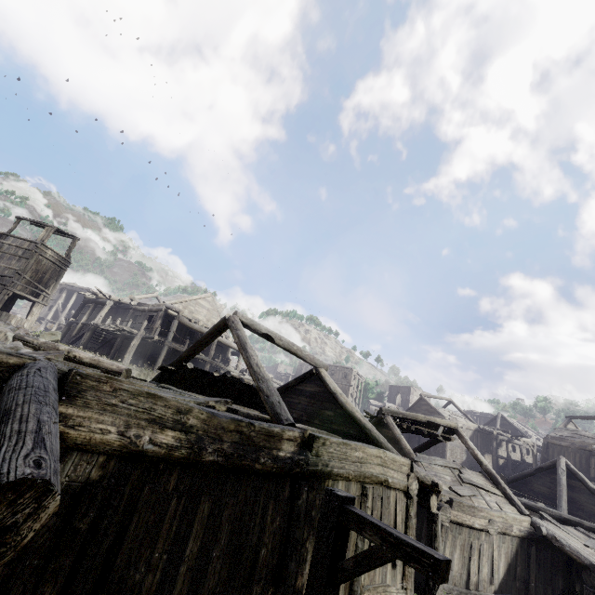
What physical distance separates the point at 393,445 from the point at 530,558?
262 inches

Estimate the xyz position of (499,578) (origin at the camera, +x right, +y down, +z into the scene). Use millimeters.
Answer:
(8289, 11528, 12195)

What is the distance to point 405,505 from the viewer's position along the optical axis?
27.6 ft

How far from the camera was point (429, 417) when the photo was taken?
1772 centimetres

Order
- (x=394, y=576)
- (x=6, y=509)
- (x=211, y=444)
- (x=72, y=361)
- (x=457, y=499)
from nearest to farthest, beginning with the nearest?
(x=6, y=509) < (x=211, y=444) < (x=394, y=576) < (x=72, y=361) < (x=457, y=499)

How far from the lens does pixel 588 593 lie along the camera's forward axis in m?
11.0

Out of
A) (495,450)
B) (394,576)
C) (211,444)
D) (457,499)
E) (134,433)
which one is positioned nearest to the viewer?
(134,433)

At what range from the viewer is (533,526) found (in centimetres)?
1322

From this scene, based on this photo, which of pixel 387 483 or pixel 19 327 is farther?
pixel 19 327

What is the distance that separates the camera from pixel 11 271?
71.1 ft

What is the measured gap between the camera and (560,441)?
30875 millimetres

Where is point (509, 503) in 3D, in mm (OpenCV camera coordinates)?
(9953, 9691, 14000)

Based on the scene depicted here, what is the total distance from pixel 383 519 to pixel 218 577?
480 centimetres

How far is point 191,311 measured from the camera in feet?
92.1

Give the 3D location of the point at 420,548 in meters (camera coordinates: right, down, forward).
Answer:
(1.19, 2.44, 2.88)

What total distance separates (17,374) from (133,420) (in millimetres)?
1524

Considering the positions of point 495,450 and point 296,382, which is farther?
point 495,450

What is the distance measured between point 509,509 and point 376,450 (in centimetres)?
1084

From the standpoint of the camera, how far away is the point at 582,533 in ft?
44.7

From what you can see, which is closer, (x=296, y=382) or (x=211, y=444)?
(x=211, y=444)

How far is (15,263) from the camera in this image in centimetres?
2192

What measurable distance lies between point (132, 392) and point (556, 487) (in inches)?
1103

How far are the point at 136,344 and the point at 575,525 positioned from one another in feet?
88.3
